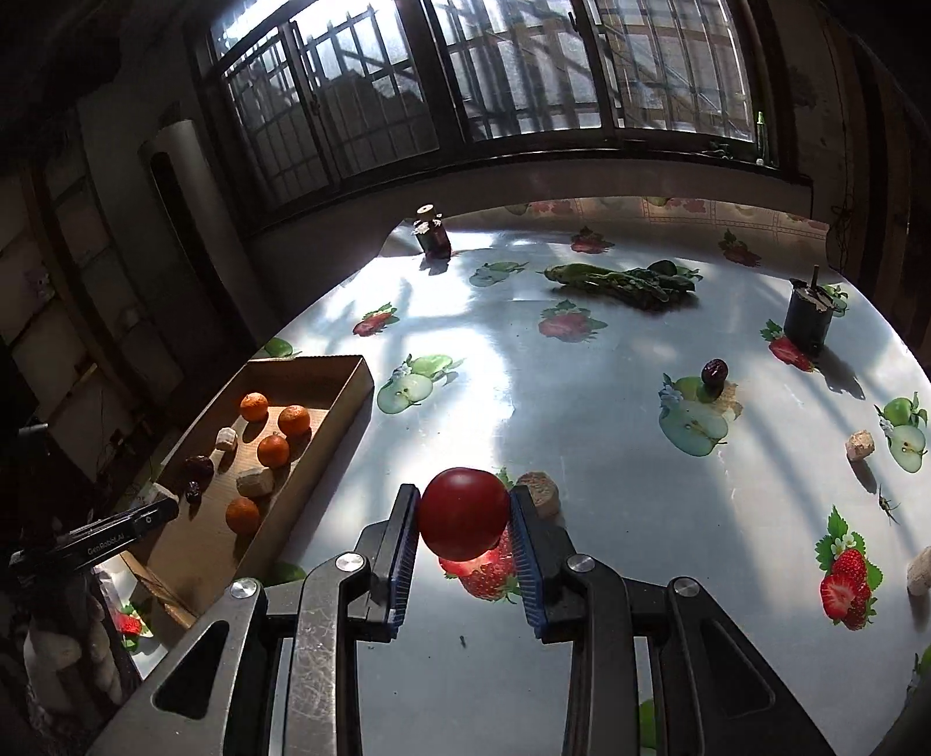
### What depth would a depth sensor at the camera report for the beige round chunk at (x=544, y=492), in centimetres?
20.8

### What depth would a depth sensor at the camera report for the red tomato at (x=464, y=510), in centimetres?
10.2

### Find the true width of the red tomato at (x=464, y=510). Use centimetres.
2.8

